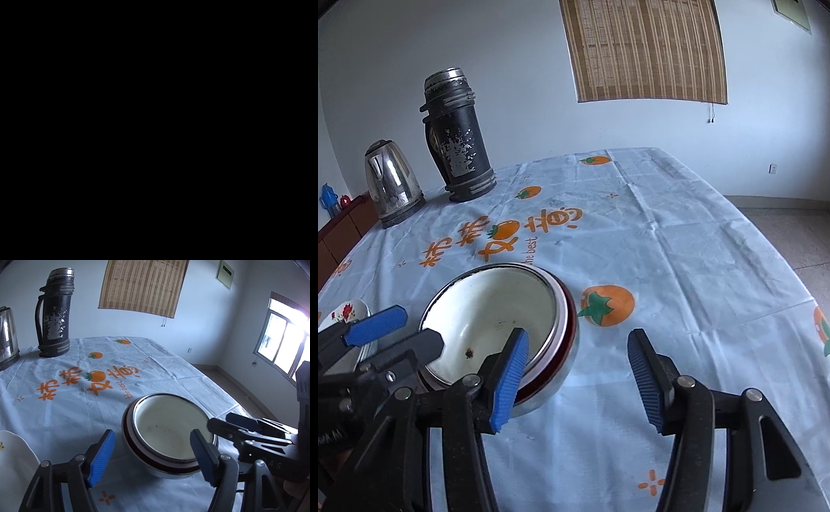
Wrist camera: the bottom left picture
Am I right that the tall black thermos flask at (54, 313) is closer to the camera than point (116, 468), or not? (yes/no) No
Am I right that point (172, 487) is closer to the camera than point (101, 319), or not? (yes/no) Yes
Am I right that point (71, 391) is closer to the camera than point (150, 332), or not? (yes/no) Yes
Am I right that point (67, 378) is closer to the camera than point (155, 340), or not? (yes/no) Yes
What's the as-the-crow-flies distance from point (71, 391) to point (172, 487), in centimeters? Approx. 26.6 centimetres
